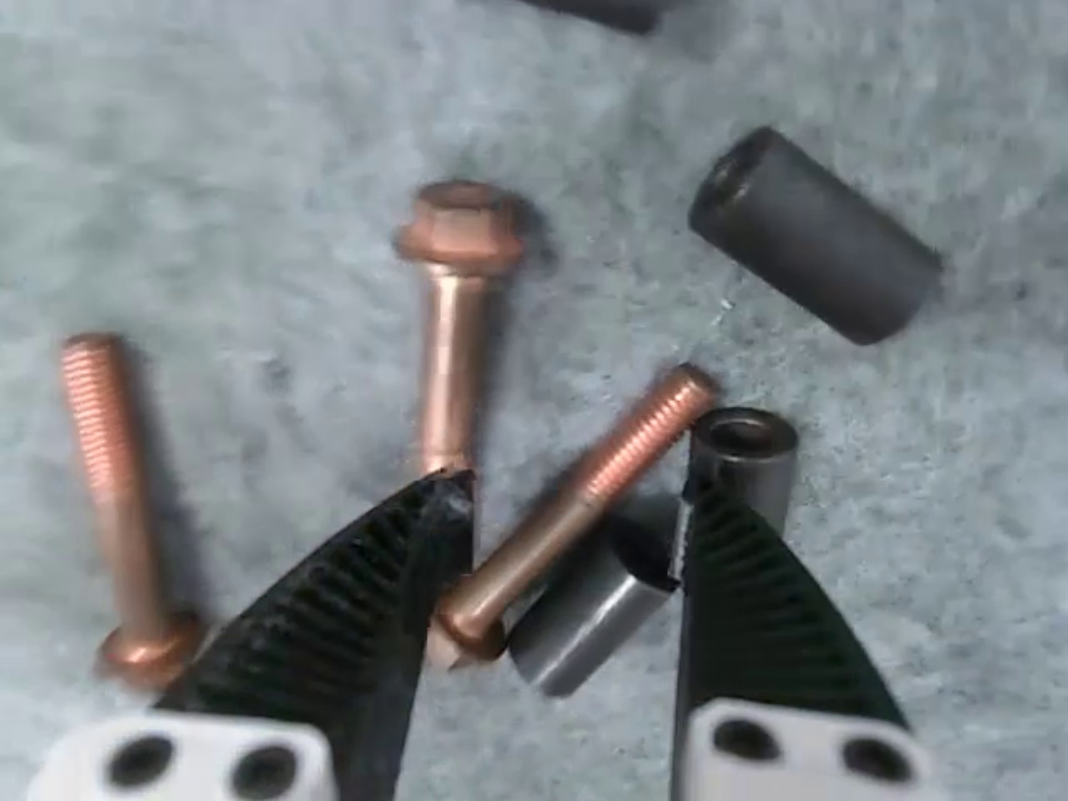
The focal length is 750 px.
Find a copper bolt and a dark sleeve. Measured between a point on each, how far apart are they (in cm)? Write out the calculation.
Copper bolt: pixel (576, 491), depth ≈ 14.0 cm
Dark sleeve: pixel (818, 234), depth ≈ 10.9 cm
Gap in the image plane ≈ 5.3 cm
Depth gap = 14.0 - 10.9 = 3.1 cm
Distance = sqrt(gap in the image plane^2 + depth gap^2) = sqrt(5.3^2 + 3.1^2) = 6.1 cm
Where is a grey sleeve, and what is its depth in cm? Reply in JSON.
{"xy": [584, 623], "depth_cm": 14.4}
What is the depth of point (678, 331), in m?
0.132
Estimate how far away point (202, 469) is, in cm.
15.4
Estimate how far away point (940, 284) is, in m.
0.124
